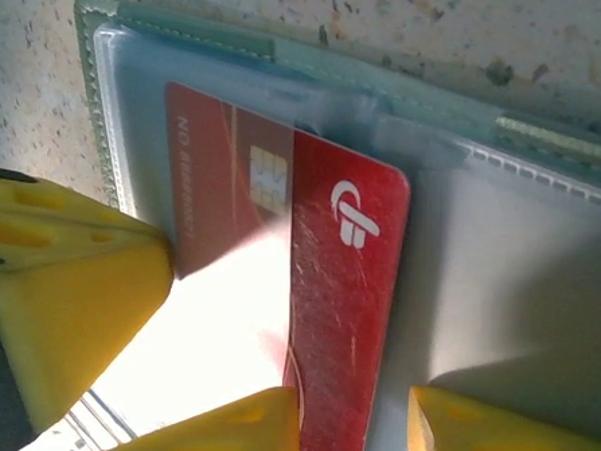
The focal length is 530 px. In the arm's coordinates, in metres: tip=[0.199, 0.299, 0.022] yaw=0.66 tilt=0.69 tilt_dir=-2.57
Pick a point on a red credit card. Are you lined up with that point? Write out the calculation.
Red credit card: pixel (350, 198)
Where the gripper would land if it went straight down: (364, 403)
Offset right in the image: about -0.002 m
Offset up in the image: about 0.040 m
Image right, in the arm's axes = (cos(yaw), sin(yaw)) = (cos(0.66), sin(0.66)) = (0.790, 0.613)
Image up, in the arm's axes = (-sin(yaw), cos(yaw)) = (-0.613, 0.790)
Move = offset right * image right + offset up * image up = -0.002 * (0.790, 0.613) + 0.040 * (-0.613, 0.790) = (-0.026, 0.030) m
New position = tip + move = (0.199, 0.299) + (-0.026, 0.030) = (0.173, 0.329) m
Length of the move = sqrt((-0.026)^2 + 0.030^2) = 0.040 m
Lined up (within 0.02 m)? 0.040 >= 0.02, so no
